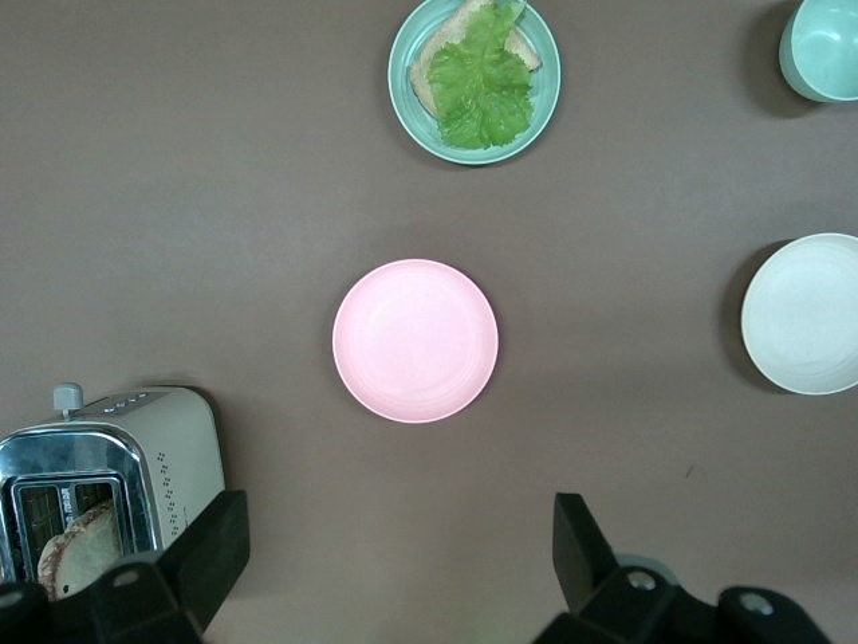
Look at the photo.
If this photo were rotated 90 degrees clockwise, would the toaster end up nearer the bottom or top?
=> top
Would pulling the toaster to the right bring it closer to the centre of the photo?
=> yes
